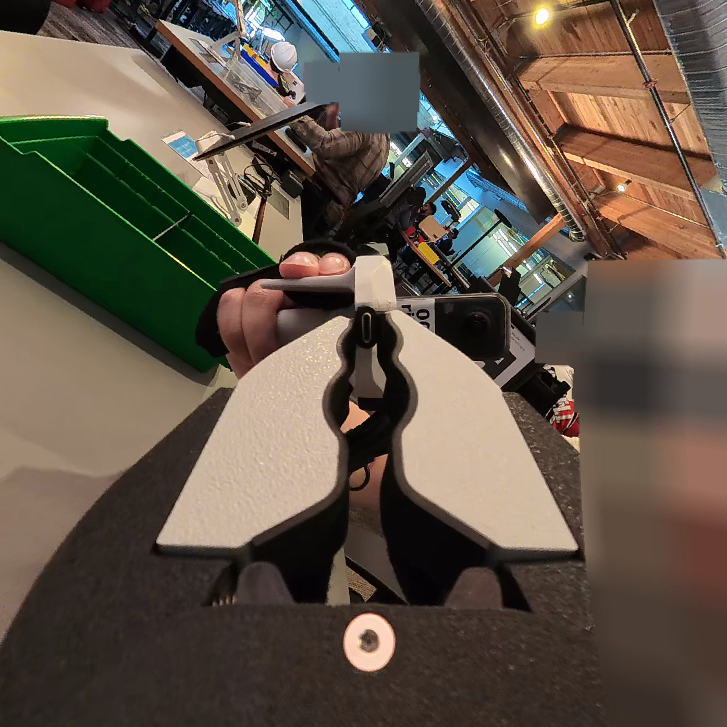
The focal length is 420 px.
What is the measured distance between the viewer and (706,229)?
4.61 metres

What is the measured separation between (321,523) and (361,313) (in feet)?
0.26

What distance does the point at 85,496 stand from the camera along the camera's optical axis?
0.31m

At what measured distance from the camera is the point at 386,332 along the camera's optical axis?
0.398 ft

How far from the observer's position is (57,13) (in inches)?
127.39

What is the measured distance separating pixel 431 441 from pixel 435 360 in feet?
0.09

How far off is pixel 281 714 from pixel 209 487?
0.04 m

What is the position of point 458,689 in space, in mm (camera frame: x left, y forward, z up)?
(-10, 47, -35)

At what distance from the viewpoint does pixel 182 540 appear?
66 millimetres

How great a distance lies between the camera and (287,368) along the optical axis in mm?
102

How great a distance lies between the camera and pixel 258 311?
0.22 m

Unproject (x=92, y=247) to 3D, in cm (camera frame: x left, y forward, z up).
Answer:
(26.0, 40.8, 11.3)

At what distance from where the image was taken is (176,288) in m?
0.43

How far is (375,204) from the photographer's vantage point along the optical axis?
202.7 cm

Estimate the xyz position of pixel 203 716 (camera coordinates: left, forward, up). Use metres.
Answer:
(0.016, 0.045, -0.036)
